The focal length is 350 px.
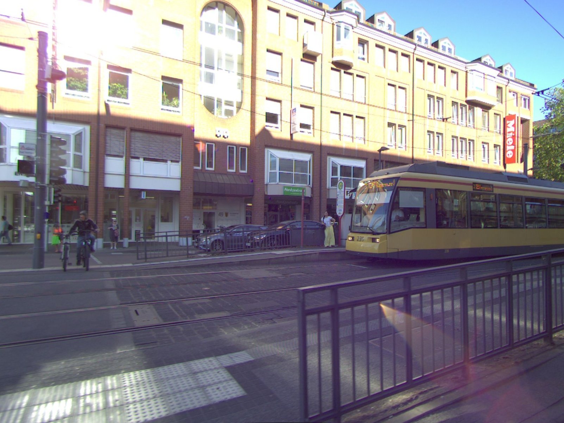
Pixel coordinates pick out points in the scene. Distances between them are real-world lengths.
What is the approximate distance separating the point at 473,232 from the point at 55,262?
569 inches

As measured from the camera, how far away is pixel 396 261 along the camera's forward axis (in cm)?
1253

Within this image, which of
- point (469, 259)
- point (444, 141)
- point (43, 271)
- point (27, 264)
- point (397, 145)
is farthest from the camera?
point (444, 141)

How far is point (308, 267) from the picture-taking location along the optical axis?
10.8 meters

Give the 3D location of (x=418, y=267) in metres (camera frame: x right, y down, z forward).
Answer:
(4.41, 1.74, 11.07)

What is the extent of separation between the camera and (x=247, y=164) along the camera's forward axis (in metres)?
24.5

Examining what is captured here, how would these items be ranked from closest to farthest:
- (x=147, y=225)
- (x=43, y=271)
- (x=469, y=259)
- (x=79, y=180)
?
(x=43, y=271) < (x=469, y=259) < (x=79, y=180) < (x=147, y=225)

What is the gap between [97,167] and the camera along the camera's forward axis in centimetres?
1920

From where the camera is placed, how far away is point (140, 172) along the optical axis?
67.5 ft

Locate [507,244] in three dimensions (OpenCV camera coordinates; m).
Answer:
(8.78, 1.23, 13.28)

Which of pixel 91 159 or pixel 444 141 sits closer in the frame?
pixel 91 159

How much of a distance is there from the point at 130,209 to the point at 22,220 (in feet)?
19.1

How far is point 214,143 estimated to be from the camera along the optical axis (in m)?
23.4

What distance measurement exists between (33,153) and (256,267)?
7193 mm

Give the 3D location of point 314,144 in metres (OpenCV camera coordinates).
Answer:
(2.41, -4.79, 25.91)

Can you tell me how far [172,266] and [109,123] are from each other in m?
12.9

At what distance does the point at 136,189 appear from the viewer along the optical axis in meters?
23.1

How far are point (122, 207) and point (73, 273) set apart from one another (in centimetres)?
1544

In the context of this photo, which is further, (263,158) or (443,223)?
(263,158)

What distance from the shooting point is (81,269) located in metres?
9.52

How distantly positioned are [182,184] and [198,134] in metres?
3.69

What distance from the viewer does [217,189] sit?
2263 centimetres

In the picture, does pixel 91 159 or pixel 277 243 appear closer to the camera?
pixel 277 243
